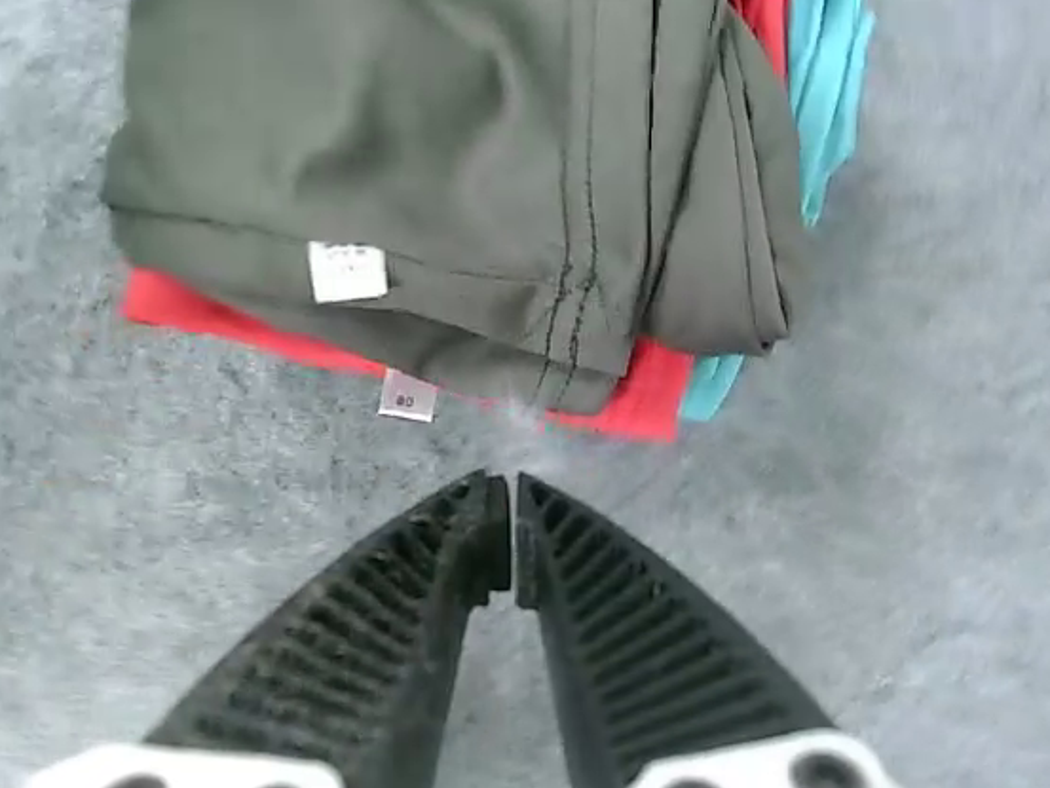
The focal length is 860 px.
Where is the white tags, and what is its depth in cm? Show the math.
Position in the image: (348, 272)
Edges: (310, 272), (386, 272)
Apparent span = 386 − 310 = 76 px
Actual span ≈ 1.6 cm
Depth = focal length × actual span ÷ apparent span = 860 × 1.6 ÷ 76 = 18.1 cm
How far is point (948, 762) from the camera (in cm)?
32.1
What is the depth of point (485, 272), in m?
0.190
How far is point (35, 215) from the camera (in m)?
0.305
